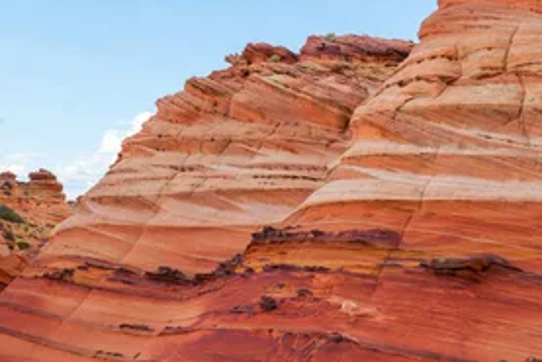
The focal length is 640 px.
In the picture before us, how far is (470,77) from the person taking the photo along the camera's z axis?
9.60m

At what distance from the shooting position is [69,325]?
43.8 ft

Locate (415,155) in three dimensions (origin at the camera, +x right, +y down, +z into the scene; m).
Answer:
(2.08, -0.37, 8.92)

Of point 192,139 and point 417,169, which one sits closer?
point 417,169

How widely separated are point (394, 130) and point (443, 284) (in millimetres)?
2926

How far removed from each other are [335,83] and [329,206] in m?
7.69

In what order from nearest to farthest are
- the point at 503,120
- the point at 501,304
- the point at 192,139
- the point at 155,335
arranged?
1. the point at 501,304
2. the point at 503,120
3. the point at 155,335
4. the point at 192,139

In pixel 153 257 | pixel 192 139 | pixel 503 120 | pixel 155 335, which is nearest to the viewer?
pixel 503 120

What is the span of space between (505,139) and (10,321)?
11.6 metres

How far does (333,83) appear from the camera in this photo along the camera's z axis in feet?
53.7

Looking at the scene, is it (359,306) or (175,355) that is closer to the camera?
(359,306)

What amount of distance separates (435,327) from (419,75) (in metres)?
4.64

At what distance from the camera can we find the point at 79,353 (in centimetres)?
1218

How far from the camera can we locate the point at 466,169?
27.5 feet

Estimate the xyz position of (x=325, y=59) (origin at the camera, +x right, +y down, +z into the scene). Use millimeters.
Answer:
(1610, -3488, 18232)

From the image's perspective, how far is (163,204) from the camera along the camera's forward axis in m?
15.2

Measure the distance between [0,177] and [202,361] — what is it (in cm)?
5110

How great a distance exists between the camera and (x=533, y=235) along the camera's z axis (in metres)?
7.31

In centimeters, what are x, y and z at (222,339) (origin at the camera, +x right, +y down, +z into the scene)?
(-64, 222, 915)

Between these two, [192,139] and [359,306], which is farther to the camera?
[192,139]

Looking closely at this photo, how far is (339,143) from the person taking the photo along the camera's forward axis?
14719 millimetres

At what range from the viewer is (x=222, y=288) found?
10.6 m

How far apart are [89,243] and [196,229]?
307 centimetres
